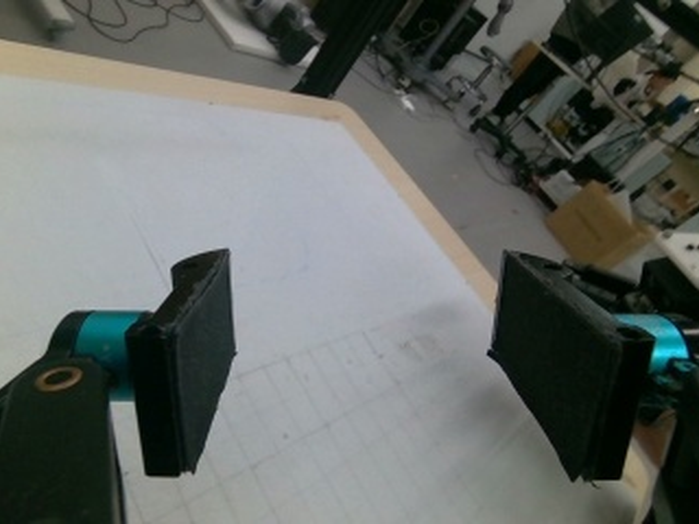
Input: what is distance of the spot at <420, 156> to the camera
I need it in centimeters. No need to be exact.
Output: 256
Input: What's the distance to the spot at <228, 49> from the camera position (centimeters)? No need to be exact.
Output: 204
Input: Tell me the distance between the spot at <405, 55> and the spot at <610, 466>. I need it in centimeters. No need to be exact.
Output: 375
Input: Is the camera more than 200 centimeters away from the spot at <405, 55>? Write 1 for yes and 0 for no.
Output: 1
